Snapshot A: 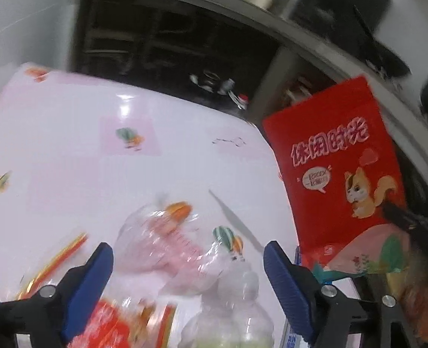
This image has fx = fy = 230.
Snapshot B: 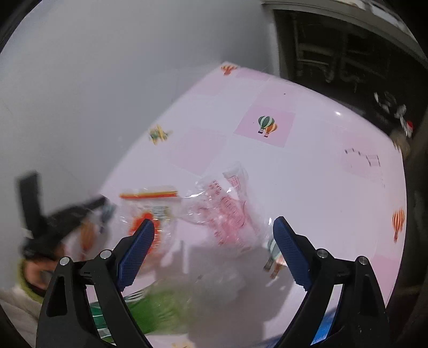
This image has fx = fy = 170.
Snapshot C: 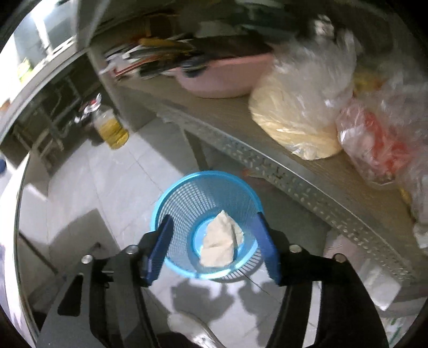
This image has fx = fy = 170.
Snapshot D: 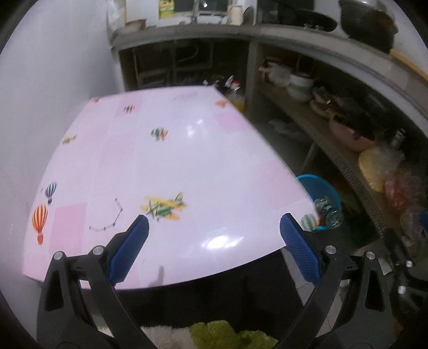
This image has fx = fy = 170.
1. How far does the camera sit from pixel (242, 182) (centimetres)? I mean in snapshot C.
approx. 36.7 centimeters
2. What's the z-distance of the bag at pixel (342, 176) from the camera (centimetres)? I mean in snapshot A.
approx. 21.9 centimeters
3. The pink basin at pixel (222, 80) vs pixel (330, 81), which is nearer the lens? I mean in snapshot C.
pixel (330, 81)
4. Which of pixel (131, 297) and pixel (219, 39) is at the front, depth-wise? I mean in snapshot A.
pixel (131, 297)
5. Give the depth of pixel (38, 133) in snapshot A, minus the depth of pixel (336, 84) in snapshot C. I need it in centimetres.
13.7 centimeters
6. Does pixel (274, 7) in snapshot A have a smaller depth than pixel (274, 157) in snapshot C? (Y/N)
N
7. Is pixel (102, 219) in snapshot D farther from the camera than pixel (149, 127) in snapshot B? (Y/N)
N
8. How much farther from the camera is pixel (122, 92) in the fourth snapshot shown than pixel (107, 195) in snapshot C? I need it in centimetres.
34.4 centimeters
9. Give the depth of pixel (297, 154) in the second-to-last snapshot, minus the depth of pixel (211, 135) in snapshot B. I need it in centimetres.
-10.3 centimeters
